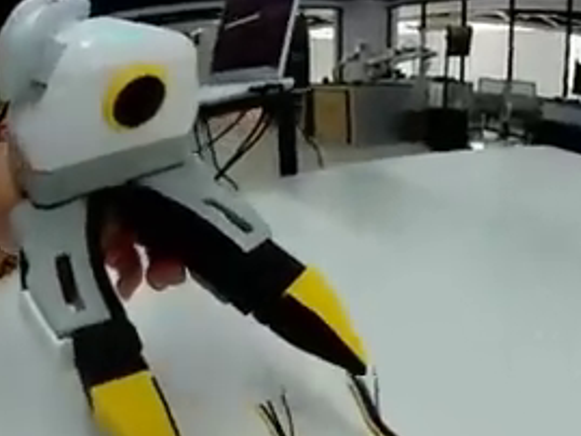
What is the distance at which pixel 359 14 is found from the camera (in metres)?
6.276

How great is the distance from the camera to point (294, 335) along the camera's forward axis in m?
0.188

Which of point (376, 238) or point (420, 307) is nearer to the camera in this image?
point (420, 307)

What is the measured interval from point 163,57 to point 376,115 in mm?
5082

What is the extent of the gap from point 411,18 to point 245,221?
22.839 feet

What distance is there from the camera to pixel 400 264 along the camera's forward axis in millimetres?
386

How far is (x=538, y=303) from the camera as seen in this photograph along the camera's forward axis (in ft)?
0.995

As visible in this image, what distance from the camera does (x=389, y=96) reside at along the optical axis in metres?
5.036

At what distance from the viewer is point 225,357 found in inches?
10.90

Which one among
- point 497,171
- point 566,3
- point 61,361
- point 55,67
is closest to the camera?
point 55,67

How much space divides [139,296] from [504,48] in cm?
632.6

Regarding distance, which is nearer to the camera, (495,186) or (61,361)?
(61,361)

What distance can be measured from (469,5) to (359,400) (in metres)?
6.727

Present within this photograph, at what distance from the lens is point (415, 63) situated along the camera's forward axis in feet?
18.122

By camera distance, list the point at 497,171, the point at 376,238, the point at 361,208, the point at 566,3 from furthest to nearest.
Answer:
the point at 566,3, the point at 497,171, the point at 361,208, the point at 376,238

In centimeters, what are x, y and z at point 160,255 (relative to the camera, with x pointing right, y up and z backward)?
(-6.1, -1.6, -21.0)

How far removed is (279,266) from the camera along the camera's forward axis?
19.6cm

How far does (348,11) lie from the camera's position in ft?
20.465

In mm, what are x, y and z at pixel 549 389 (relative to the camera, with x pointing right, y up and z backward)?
(145, -91, -213)

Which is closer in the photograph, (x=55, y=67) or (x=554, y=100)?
(x=55, y=67)

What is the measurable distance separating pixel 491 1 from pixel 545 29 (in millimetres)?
854

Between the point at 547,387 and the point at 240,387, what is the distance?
177mm

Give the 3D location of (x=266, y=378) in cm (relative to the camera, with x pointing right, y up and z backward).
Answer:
(-1.5, -9.2, -25.2)
